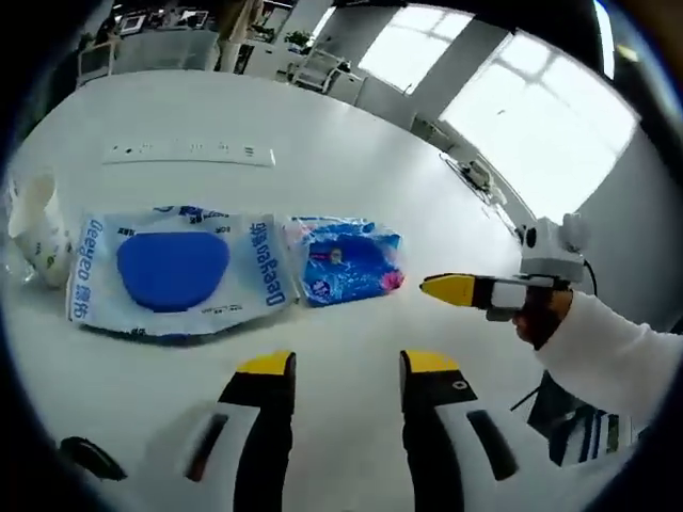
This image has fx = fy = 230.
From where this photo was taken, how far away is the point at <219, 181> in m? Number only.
0.232
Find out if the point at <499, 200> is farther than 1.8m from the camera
no
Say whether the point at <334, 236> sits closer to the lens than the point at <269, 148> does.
yes
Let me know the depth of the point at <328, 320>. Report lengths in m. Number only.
0.204
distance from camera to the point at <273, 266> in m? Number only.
0.180
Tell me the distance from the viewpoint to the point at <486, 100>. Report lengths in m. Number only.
1.641
